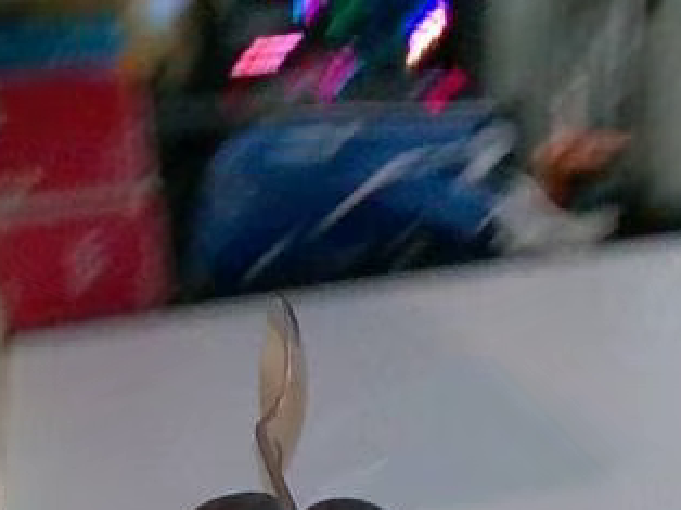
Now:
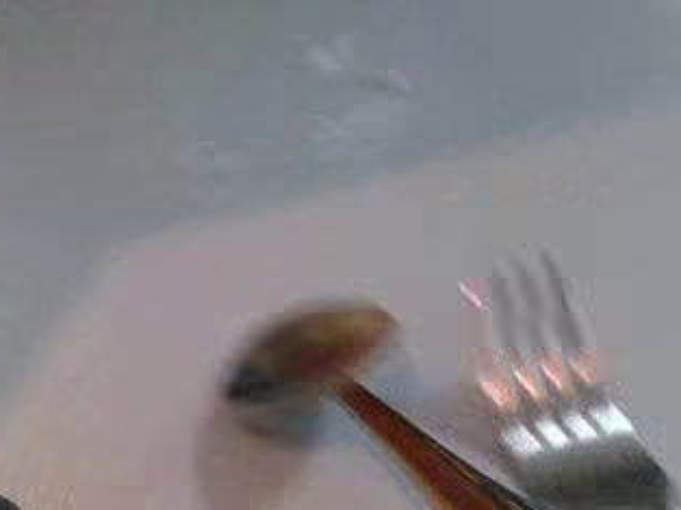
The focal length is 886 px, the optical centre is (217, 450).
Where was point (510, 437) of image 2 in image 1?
out of view
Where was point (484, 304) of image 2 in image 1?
out of view
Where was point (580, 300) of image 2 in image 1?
out of view
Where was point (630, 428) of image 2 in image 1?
out of view
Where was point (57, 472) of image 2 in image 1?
out of view
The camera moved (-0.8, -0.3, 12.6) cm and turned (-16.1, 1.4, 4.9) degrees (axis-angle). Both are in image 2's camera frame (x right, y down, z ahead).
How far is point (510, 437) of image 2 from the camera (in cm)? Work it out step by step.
Match in image 1: out of view, so can't triangulate
Estimated depth: about 18.2 cm
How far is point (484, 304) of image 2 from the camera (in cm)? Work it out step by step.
Match in image 1: out of view, so can't triangulate
Estimated depth: about 21.9 cm
